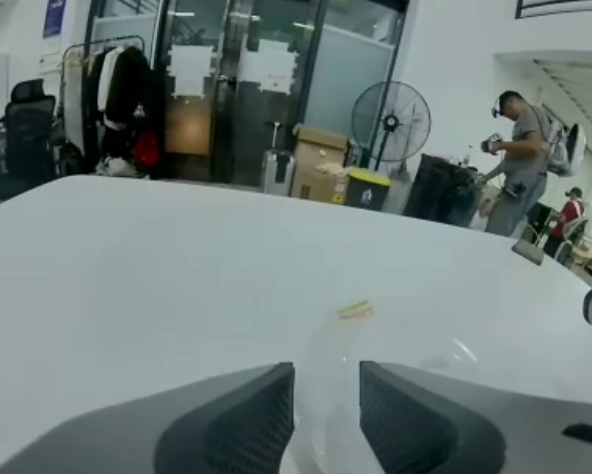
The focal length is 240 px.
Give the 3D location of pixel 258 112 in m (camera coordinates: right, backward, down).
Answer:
(-0.435, -2.480, -1.378)

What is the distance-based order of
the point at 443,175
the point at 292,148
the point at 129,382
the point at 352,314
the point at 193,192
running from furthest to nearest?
the point at 292,148 > the point at 443,175 > the point at 193,192 > the point at 352,314 > the point at 129,382

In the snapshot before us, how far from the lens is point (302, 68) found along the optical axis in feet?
7.503

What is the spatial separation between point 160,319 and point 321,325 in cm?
13.2

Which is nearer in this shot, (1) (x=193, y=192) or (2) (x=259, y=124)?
(1) (x=193, y=192)

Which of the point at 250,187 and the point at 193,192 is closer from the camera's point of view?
the point at 193,192

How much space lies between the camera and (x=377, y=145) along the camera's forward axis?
2641 millimetres

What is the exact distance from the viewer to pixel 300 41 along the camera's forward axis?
2.150 metres

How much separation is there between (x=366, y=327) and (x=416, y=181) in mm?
2634

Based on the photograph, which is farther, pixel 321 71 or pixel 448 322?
pixel 321 71

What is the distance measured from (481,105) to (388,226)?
124.82 inches

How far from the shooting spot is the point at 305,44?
216.8 cm

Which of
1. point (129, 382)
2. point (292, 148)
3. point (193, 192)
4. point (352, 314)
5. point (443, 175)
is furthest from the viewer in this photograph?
point (292, 148)

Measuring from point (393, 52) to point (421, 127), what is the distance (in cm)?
96.8

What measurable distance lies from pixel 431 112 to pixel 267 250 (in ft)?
9.421

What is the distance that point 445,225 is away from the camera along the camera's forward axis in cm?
46.4

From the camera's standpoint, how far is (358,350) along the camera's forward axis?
17.8 cm

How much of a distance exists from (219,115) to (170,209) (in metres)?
2.584

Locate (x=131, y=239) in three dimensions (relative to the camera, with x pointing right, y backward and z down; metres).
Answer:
(-0.196, -0.258, 0.001)

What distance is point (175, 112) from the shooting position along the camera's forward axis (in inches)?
94.01

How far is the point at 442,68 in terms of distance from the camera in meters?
2.024

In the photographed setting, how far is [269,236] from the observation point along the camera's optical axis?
31.2 cm

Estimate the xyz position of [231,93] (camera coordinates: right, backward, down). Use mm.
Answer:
(-720, -2358, -1551)
